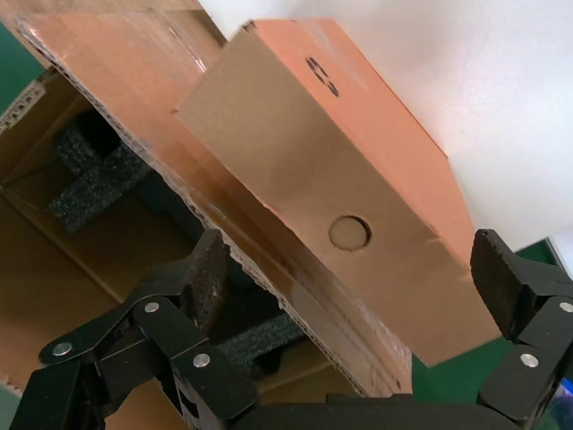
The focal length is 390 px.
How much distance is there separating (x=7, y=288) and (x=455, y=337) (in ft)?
1.23

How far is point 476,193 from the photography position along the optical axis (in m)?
0.38

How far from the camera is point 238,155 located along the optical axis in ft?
0.53

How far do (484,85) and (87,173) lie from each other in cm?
35.5

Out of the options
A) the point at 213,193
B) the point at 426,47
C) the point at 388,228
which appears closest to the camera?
the point at 388,228

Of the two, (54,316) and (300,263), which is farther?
(54,316)

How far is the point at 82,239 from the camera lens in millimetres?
406

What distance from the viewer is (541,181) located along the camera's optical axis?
35.5 centimetres

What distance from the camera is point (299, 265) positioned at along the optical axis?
0.28 m

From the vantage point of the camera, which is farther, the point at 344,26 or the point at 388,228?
the point at 344,26

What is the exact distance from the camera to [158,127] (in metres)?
0.23

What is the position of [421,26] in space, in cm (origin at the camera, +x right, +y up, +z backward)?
(11.1, 15.6, -31.4)

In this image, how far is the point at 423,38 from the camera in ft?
1.04

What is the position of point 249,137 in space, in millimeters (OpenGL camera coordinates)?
(-14, 31, -157)

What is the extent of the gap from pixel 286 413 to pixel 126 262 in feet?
1.30

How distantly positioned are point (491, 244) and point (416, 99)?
0.24m

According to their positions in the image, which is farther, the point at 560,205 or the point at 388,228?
the point at 560,205

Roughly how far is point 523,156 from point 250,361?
0.37 metres

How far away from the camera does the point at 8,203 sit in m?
0.38

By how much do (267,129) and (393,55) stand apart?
227 millimetres

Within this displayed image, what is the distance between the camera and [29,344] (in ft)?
1.18

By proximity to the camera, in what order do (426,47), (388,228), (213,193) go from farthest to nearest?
(426,47)
(213,193)
(388,228)

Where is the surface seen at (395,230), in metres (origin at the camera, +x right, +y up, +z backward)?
(0.046, -0.007, -0.163)
